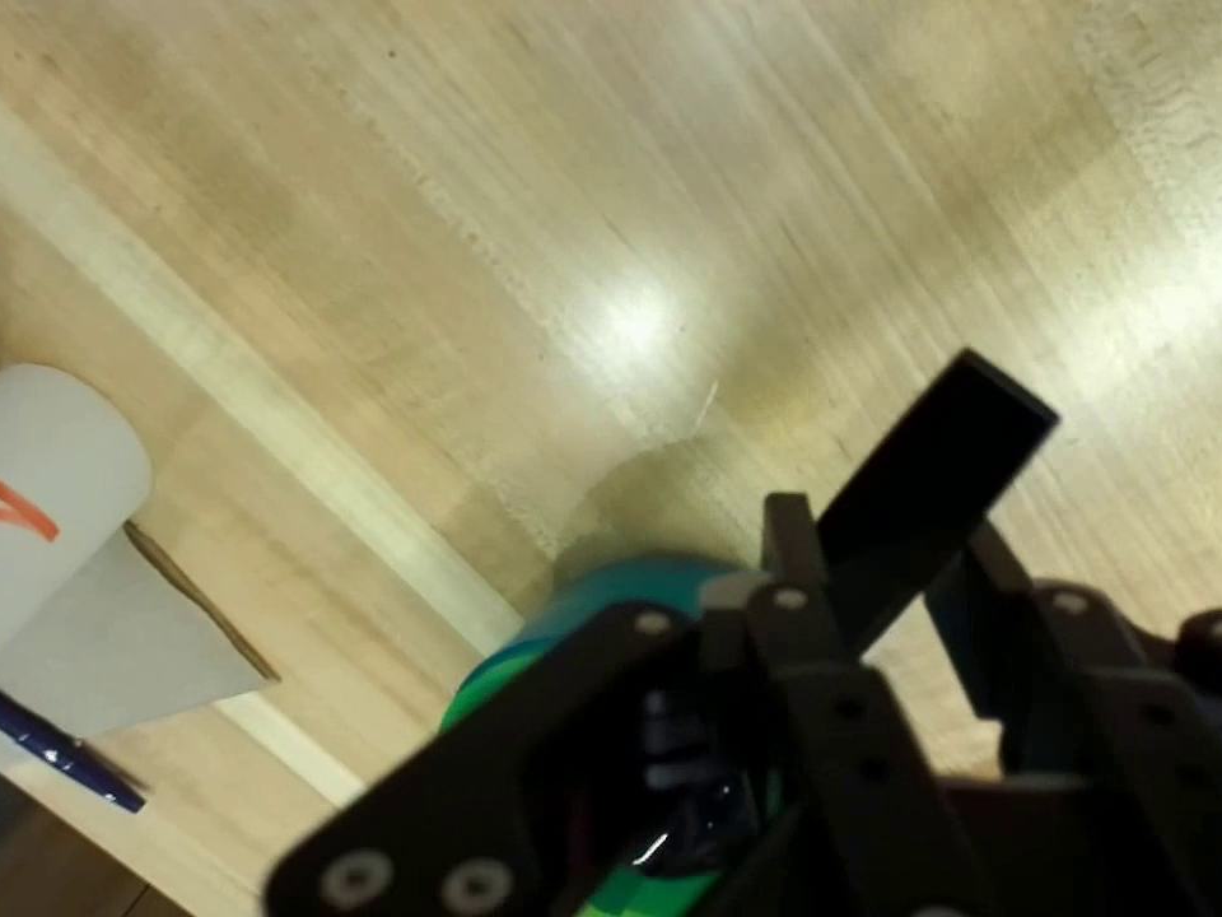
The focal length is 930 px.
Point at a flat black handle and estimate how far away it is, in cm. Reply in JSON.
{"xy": [962, 428], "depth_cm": 14.1}
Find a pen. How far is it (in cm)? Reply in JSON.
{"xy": [50, 744], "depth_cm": 40.8}
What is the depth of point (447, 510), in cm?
28.2
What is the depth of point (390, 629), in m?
0.320
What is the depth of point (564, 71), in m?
0.200
